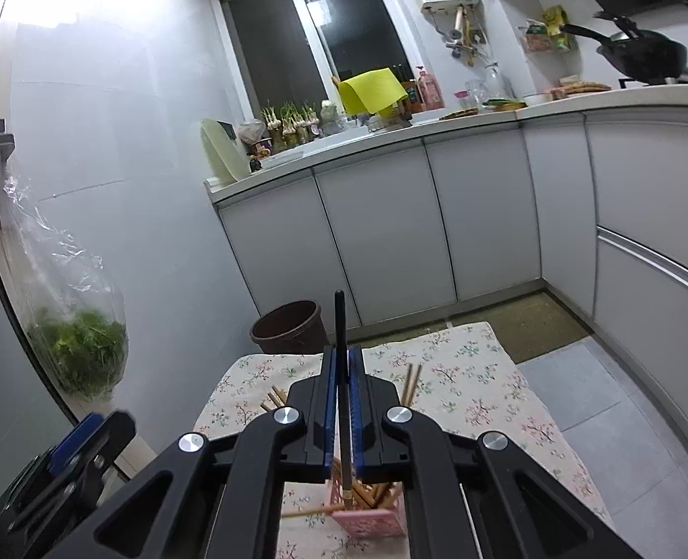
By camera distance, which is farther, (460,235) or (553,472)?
(460,235)

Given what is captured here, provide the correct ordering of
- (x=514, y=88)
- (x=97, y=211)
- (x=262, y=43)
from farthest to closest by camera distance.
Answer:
(x=262, y=43) → (x=514, y=88) → (x=97, y=211)

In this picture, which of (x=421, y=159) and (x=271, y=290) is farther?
(x=271, y=290)

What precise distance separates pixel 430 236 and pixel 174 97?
1.081 m

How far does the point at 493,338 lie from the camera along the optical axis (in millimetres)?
556

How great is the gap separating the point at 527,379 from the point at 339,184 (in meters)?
0.875

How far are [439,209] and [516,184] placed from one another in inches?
12.58

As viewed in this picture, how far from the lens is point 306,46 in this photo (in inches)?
52.93

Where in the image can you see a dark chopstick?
[341, 319]

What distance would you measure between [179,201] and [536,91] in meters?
1.503

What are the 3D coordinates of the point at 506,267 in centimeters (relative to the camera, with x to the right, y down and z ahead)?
(63.6, -4.7, 108.0)

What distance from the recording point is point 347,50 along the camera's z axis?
1357mm

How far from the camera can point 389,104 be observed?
1.098 m

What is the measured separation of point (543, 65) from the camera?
90.7cm

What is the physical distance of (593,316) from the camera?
737 mm

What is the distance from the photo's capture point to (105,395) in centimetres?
28.4

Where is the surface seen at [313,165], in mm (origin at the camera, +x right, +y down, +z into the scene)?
(-103, -385, 984)

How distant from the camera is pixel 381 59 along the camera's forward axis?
1369 millimetres
